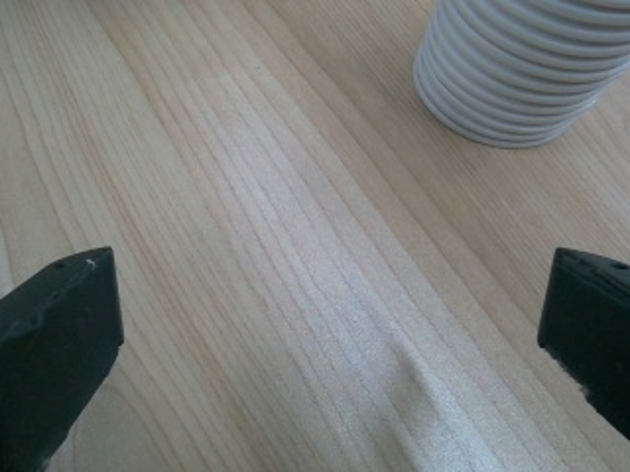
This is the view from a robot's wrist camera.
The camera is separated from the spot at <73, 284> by 2.7 inches.
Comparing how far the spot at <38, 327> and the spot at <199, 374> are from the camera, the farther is the spot at <199, 374>.
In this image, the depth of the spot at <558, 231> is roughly 6.5 inches.
